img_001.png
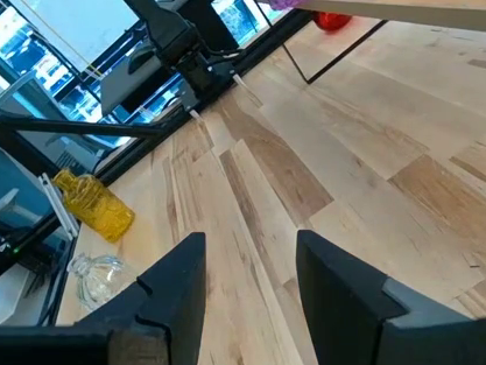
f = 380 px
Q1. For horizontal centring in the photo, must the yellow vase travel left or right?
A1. right

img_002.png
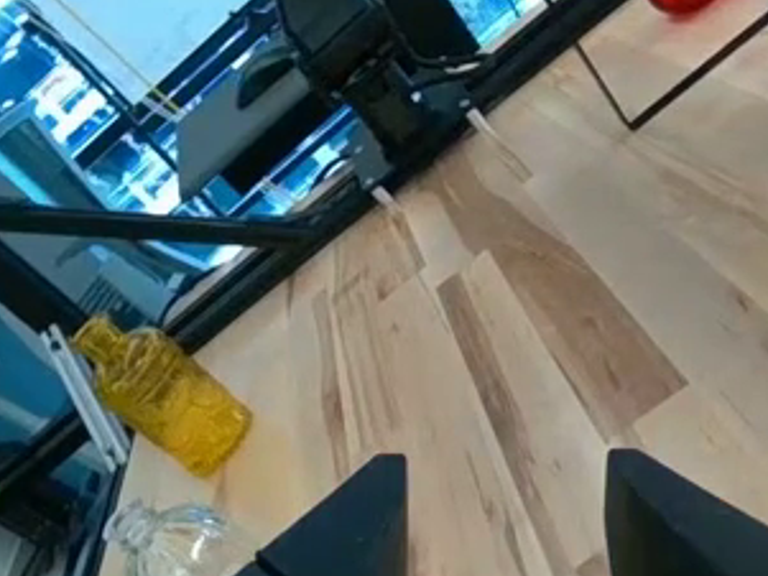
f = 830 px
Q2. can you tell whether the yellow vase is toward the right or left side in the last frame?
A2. left

